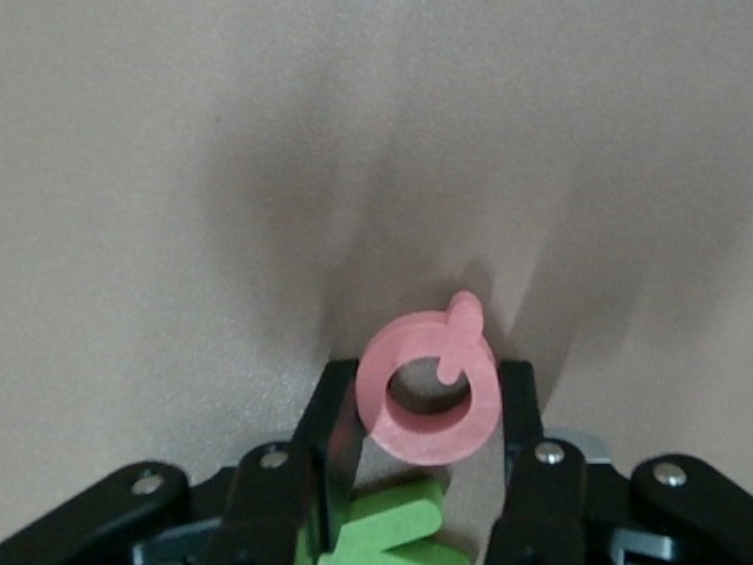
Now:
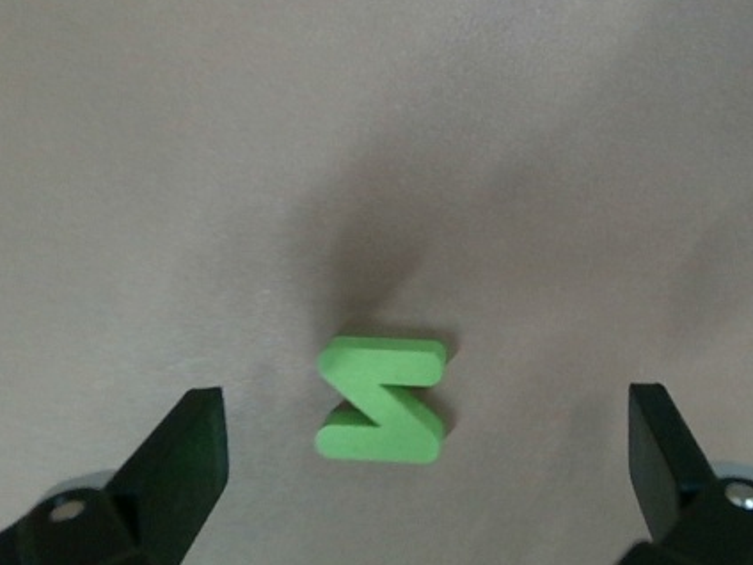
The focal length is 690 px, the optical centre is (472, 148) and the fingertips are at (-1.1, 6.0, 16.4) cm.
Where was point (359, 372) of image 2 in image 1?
[355, 547]
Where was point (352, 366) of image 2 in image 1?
[346, 545]
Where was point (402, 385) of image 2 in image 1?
[404, 542]
